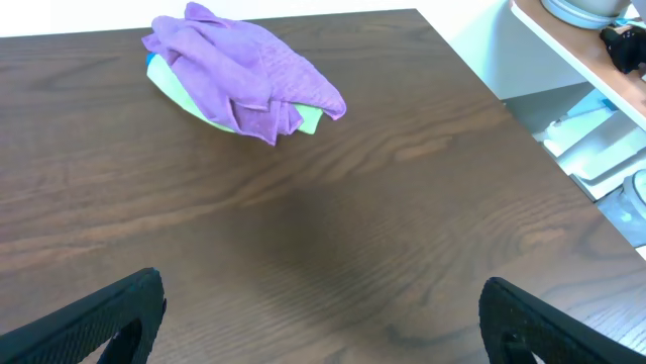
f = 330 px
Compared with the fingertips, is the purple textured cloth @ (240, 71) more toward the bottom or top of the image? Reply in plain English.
The purple textured cloth @ (240, 71) is nearer the top of the image than the fingertips.

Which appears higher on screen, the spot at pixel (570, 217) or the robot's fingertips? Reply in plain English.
In the photo, the spot at pixel (570, 217) appears higher than the robot's fingertips.

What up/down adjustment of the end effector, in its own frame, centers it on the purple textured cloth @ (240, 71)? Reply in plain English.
Shift 1.2 inches up to line up.

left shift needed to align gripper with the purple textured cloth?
Yes.

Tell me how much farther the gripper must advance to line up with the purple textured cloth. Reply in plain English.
12.4 inches more.

